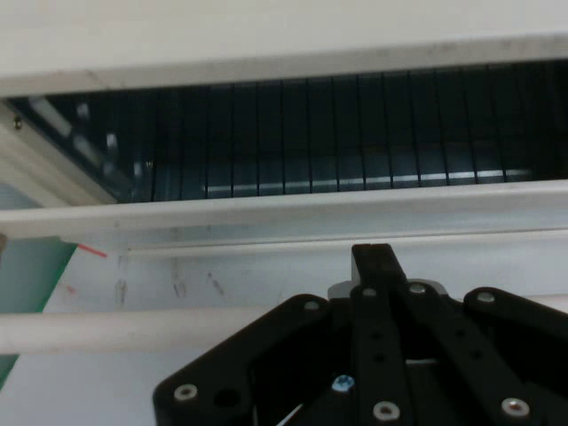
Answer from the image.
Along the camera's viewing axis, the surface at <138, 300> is 0.517 metres out.
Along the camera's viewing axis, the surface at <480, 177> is 0.496 metres out.
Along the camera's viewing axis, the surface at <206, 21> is 0.214 metres out.
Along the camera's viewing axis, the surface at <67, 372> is 0.500 metres out.
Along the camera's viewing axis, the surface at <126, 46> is 0.215 metres out.
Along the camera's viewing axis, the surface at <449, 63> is 0.213 metres out.
